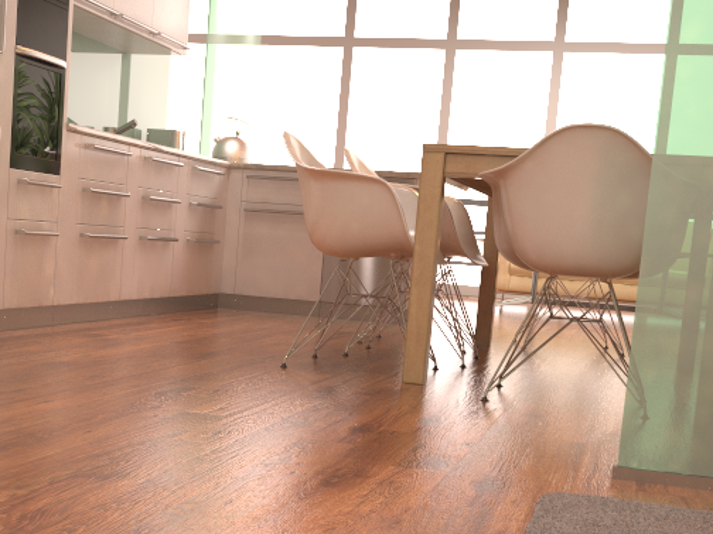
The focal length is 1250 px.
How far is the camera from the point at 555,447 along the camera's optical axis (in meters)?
3.13

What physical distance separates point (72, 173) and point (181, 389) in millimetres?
2219

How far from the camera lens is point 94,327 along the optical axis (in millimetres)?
5588

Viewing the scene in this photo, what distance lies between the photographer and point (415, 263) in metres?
4.30

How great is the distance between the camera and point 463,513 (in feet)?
7.32

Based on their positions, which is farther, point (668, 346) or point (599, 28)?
point (599, 28)

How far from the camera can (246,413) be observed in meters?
3.26

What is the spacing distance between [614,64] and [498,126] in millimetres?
1184

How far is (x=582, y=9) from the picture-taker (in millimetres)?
12355

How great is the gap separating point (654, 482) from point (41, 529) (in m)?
1.42

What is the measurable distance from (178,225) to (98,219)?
1.10 meters

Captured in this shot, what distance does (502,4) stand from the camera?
12.5m

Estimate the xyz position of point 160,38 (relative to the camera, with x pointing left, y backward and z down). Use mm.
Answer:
(1141, -7346, -1322)

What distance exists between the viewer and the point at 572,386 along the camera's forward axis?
15.3ft

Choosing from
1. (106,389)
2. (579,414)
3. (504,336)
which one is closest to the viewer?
(106,389)

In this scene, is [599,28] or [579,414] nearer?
[579,414]

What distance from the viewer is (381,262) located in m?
7.53

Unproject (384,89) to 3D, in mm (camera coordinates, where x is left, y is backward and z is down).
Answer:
(-257, -12754, -1746)

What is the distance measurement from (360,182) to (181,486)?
91.1 inches

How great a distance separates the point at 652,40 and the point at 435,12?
2.06 metres

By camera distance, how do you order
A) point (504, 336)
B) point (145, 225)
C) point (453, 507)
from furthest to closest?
1. point (504, 336)
2. point (145, 225)
3. point (453, 507)

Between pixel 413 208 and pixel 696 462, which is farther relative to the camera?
pixel 413 208

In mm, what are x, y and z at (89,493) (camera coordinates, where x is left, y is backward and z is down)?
(461, -2108, 392)
